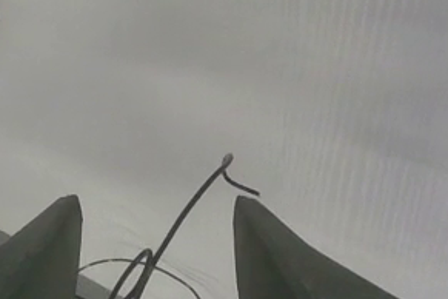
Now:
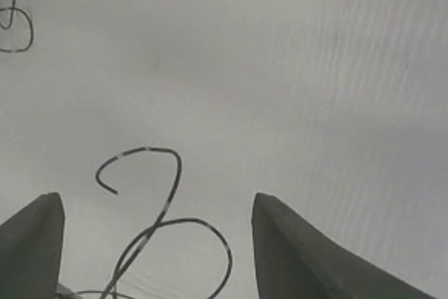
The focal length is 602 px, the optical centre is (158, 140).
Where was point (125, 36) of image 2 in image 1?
[84, 2]
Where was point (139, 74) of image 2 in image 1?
[103, 40]
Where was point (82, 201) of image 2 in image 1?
[65, 176]
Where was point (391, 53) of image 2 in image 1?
out of view
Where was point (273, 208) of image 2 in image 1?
on the gripper
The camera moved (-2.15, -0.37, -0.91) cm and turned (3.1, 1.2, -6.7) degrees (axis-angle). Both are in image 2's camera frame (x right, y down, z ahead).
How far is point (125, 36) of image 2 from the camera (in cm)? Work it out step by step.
Same point in image 1: (84, 2)
Lens distortion: small
Corrected for the turn = (84, 2) rotated by (-3.1, -1.2, 6.7) degrees = (87, 27)
Shift in x = 87 - 125 = -38 px
Pixels from centre = 87 - 158 = -71 px
Depth = (focal length · move right - pixels from centre · move ahead) / shift = (602 · (-2.15) - (-71) · (-0.91)) / (-38) = (-1294.3 - 64.61) / (-38) = -1358.91 / (-38) = 35.8 cm
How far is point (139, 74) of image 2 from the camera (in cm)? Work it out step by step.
Same point in image 1: (103, 40)
Lens distortion: small
Corrected for the turn = (103, 40) rotated by (-3.1, -1.2, 6.7) degrees = (101, 67)
Shift in x = 101 - 139 = -38 px
Pixels from centre = 101 - 158 = -57 px
Depth = (focal length · move right - pixels from centre · move ahead) / shift = (602 · (-2.15) - (-57) · (-0.91)) / (-38) = (-1294.3 - 51.87) / (-38) = -1346.17 / (-38) = 35.4 cm
